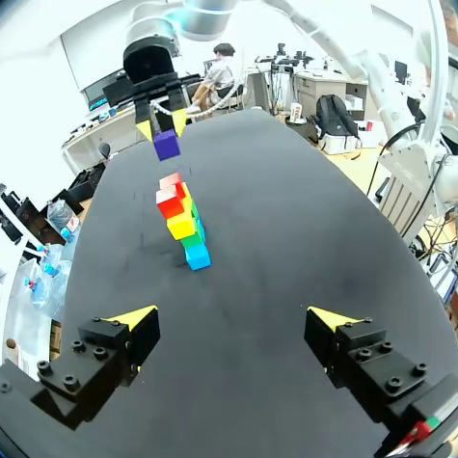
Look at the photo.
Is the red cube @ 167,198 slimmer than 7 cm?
Yes
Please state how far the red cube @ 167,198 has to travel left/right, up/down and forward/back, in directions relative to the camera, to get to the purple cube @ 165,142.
0.1 cm to the left; 7.2 cm up; 2.1 cm back
